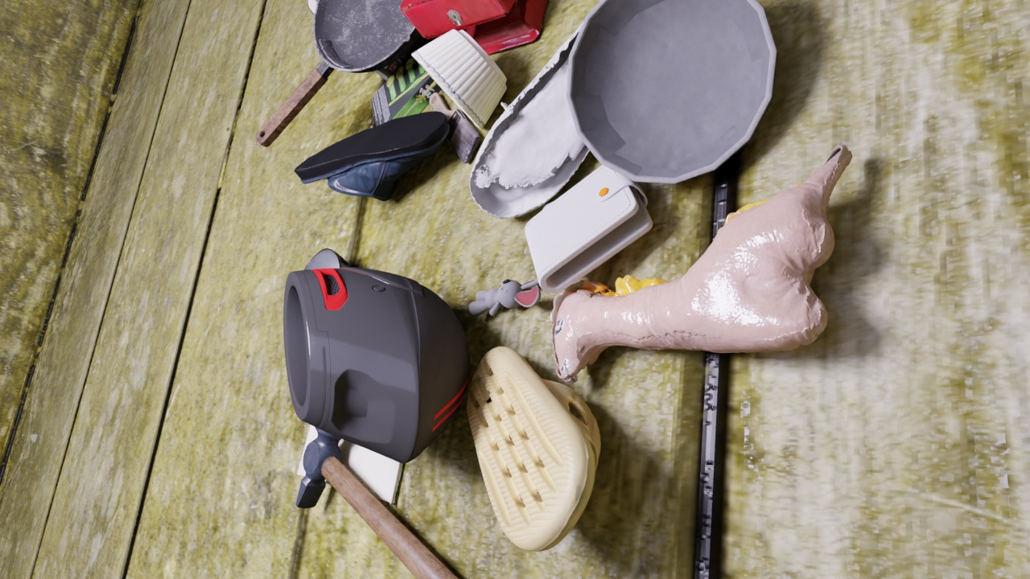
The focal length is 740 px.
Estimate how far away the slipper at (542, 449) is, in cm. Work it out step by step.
Opposite edges: (498, 346), (548, 548)
Physical span across the line of sight: about 18.0 cm
Span in pixels = sqrt((548 - 498)^2 + (548 - 346)^2) = 208 px
Depth = focal length * physical span / span in pixels = 740 * 18.0 / 208 = 64.0 cm
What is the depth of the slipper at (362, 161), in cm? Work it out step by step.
Opposite edges: (303, 183), (447, 118)
Physical span across the line of sight: about 20.9 cm
Span in pixels = sqrt((447 - 303)^2 + (183 - 118)^2) = 158 px
Depth = focal length * physical span / span in pixels = 740 * 20.9 / 158 = 97.9 cm
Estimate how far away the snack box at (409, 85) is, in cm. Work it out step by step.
Opposite edges: (421, 66), (375, 125)
Physical span across the line of sight: about 10.3 cm
Span in pixels = sqrt((421 - 375)^2 + (125 - 66)^2) = 75 px
Depth = focal length * physical span / span in pixels = 740 * 10.3 / 75 = 101.6 cm
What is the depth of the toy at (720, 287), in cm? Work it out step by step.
Opposite edges: (558, 375), (848, 150)
Physical span across the line of sight: about 29.5 cm
Span in pixels = sqrt((848 - 558)^2 + (375 - 150)^2) = 367 px
Depth = focal length * physical span / span in pixels = 740 * 29.5 / 367 = 59.5 cm
